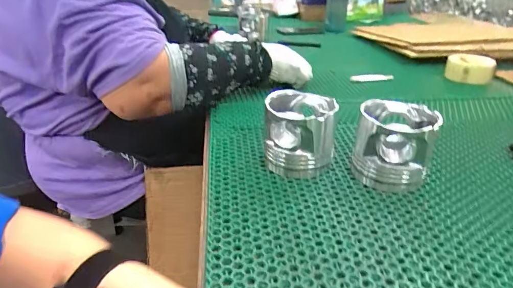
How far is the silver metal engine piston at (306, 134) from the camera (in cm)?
49.5
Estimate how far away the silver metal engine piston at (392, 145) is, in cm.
47.1
